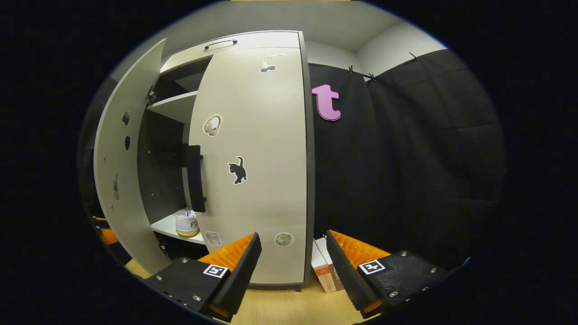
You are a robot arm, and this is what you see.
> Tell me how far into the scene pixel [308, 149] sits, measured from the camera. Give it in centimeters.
28
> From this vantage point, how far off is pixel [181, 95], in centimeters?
30
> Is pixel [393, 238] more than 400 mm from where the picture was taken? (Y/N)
Y
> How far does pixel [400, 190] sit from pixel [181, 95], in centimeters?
124
